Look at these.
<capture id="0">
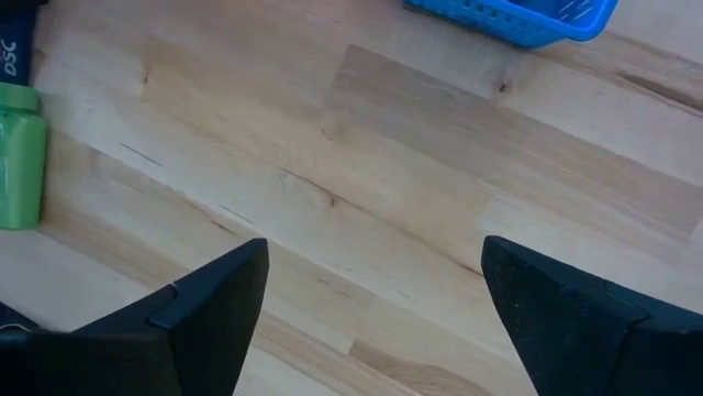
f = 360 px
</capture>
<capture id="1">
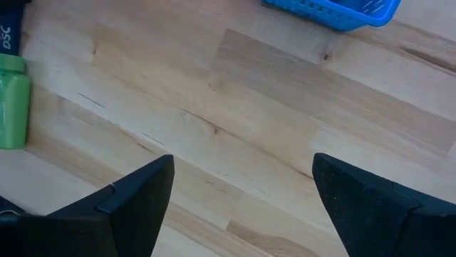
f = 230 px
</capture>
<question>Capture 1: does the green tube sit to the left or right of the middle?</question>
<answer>left</answer>
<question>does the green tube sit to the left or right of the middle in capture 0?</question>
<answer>left</answer>
